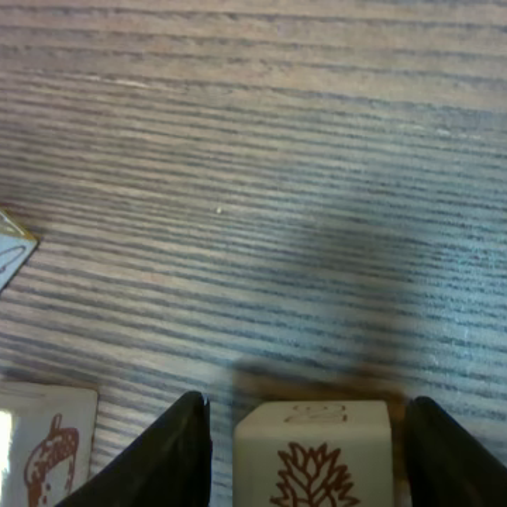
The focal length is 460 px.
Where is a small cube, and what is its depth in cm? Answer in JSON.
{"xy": [311, 444], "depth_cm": 8.4}
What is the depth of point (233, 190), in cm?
12.7
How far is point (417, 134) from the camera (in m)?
0.124
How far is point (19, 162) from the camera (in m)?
0.136
